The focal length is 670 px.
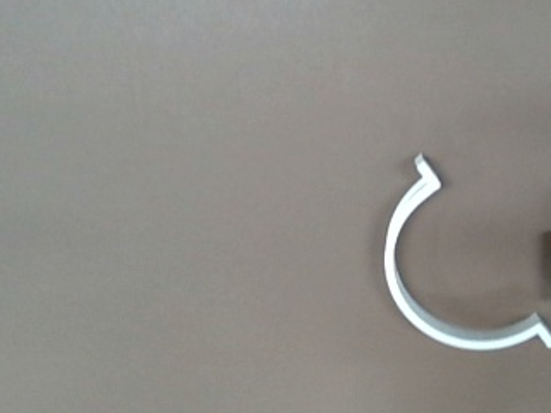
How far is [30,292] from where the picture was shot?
0.65 metres

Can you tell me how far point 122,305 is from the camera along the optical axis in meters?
0.64

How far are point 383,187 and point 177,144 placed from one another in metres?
0.18

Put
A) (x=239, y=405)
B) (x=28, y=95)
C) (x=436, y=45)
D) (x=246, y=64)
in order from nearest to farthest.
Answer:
(x=436, y=45), (x=246, y=64), (x=28, y=95), (x=239, y=405)

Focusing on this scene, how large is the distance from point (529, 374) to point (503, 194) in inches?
6.74

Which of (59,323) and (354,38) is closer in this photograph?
(354,38)

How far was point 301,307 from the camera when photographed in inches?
23.65

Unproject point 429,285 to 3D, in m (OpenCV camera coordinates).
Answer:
(0.136, 0.069, 0.571)

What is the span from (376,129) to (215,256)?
0.600ft

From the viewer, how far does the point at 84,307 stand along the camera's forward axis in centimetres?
64.5

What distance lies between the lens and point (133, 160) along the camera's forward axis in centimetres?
59.7

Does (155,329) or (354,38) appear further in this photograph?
(155,329)

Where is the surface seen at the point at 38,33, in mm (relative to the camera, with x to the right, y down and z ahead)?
(-191, -142, 585)

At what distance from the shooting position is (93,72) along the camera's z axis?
58.4 cm

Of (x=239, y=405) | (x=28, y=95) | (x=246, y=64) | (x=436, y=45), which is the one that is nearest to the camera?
(x=436, y=45)

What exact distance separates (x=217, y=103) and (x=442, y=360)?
300mm

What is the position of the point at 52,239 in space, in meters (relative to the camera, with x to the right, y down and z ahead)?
(-0.196, 0.030, 0.632)

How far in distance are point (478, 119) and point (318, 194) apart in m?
0.15

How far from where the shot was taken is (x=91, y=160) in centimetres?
60.4

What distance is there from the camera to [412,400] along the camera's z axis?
0.60 meters

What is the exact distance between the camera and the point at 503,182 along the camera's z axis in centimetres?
53.5

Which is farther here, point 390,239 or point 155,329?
point 155,329

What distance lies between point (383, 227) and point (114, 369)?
293 millimetres
